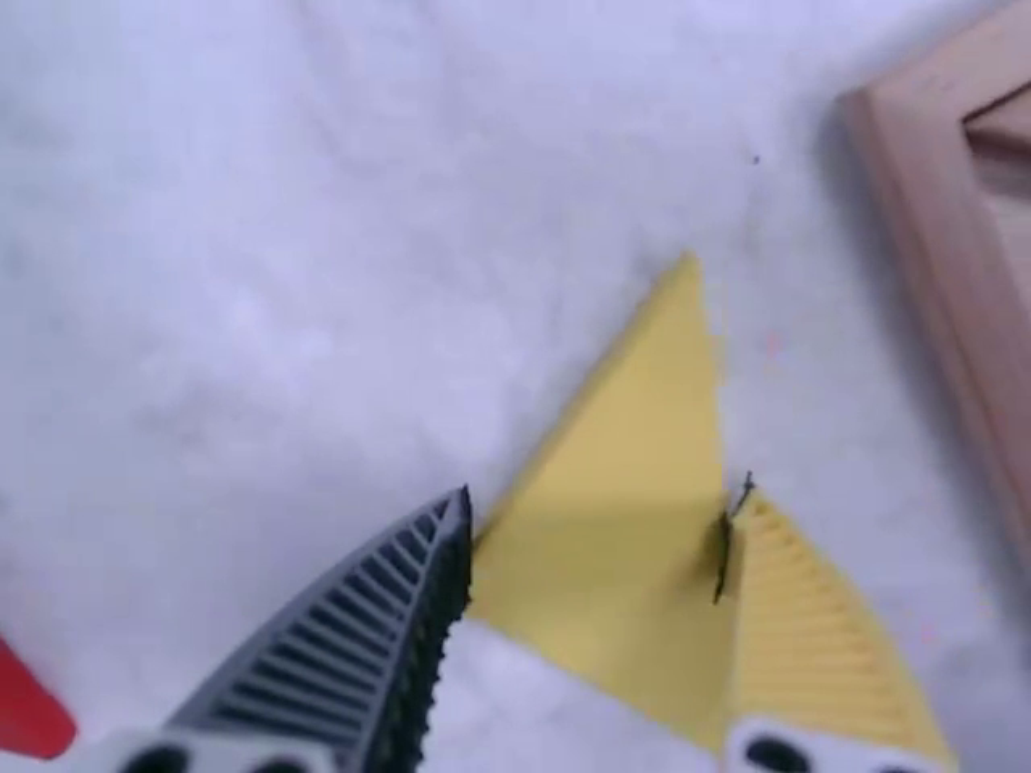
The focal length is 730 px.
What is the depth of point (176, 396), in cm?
12.1
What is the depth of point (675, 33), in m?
0.10
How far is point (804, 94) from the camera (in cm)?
10.2
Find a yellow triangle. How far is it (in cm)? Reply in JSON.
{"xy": [596, 556], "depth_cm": 11.9}
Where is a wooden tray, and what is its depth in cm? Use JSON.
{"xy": [943, 124], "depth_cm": 10.0}
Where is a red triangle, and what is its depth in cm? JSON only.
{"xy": [37, 728], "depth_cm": 13.5}
